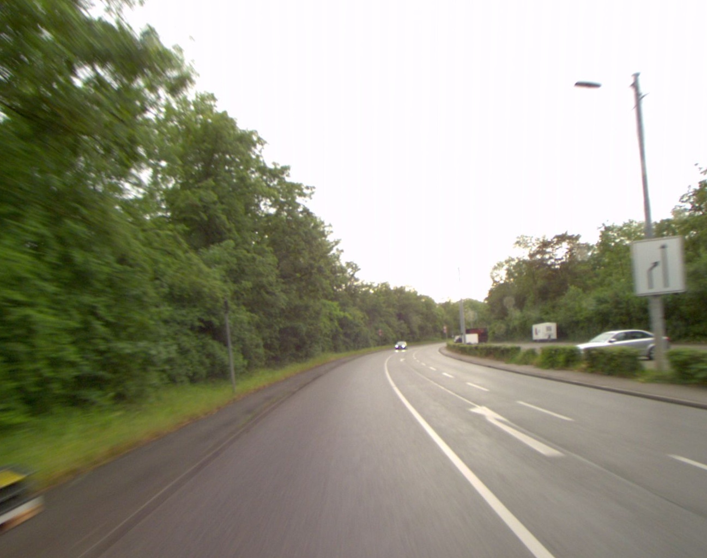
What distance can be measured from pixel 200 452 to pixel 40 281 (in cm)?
466

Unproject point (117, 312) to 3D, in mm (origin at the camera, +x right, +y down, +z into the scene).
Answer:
(-5610, 827, 11686)

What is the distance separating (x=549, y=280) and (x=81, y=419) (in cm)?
8010

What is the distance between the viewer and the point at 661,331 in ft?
146

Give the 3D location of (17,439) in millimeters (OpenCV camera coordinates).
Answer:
(-5939, 2837, 8368)

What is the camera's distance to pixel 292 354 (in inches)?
1504

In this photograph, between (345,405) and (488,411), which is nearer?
(488,411)

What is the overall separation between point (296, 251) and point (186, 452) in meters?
24.0

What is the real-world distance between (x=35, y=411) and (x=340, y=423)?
19.8 feet

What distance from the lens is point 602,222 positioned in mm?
62847

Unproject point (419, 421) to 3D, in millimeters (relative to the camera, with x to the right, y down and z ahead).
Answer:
(1351, 2954, 9924)

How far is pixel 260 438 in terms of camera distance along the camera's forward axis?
28.4 ft

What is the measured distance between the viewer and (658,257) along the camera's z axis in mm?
14675

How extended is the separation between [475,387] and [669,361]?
18.4ft

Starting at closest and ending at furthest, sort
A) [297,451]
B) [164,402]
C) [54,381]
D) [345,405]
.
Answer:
[297,451] → [54,381] → [345,405] → [164,402]

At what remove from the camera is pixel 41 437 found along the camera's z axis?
28.5 ft

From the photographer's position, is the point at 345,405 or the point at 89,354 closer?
the point at 89,354

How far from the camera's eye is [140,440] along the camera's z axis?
7.65 m

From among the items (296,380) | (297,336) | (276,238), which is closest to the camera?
(296,380)

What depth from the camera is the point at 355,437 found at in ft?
27.8

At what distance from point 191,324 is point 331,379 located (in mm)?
6846

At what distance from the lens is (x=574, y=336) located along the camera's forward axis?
230 ft

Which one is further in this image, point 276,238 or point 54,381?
point 276,238
